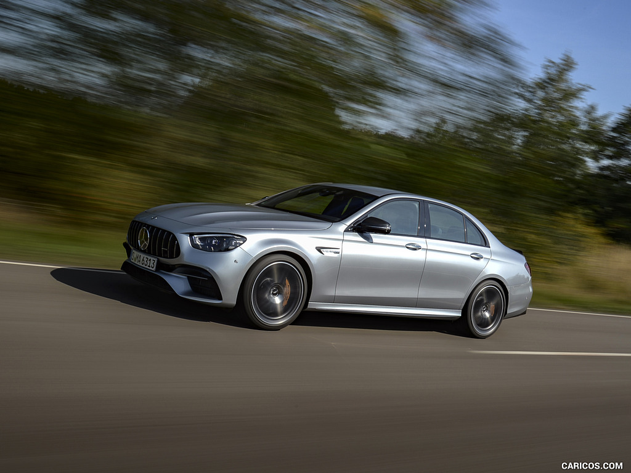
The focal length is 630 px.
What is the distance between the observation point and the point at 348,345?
602 cm

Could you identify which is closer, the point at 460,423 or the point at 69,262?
the point at 460,423

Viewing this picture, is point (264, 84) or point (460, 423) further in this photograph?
point (264, 84)

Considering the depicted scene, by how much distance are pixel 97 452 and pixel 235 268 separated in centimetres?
256

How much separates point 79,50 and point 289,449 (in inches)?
397

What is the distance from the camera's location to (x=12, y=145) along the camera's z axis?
11078 millimetres

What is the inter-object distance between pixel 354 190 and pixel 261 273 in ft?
6.07

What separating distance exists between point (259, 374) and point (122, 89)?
8599 mm

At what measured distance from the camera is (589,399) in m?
5.71

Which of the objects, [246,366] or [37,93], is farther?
[37,93]

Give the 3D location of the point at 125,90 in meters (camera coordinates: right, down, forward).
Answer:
(-3.53, -2.71, 11.80)

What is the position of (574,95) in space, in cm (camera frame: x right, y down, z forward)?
(798, -436, 1955)

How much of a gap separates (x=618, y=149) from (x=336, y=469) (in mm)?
30134

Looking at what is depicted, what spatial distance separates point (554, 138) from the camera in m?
17.2

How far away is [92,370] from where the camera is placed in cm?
423

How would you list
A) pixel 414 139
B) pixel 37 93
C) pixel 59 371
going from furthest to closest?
1. pixel 414 139
2. pixel 37 93
3. pixel 59 371

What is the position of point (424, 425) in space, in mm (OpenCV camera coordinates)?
(746, 1292, 4328)

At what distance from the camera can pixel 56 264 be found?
307 inches

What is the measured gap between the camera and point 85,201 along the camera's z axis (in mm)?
11188

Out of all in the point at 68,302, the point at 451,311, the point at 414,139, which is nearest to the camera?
the point at 68,302

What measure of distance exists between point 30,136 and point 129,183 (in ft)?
6.09

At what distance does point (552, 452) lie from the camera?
4188 mm

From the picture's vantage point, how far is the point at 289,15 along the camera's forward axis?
12562 millimetres
